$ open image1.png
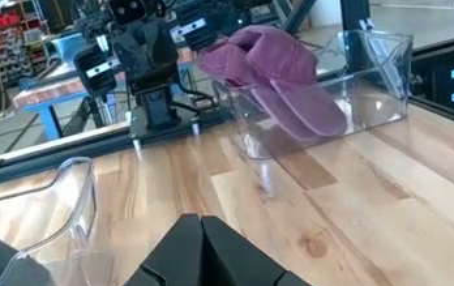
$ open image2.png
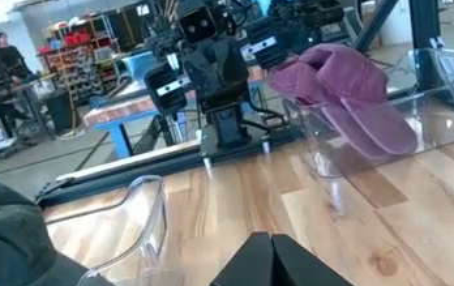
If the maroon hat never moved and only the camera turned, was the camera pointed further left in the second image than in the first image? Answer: yes
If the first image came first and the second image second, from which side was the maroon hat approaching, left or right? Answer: left
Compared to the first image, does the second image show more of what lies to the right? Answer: no
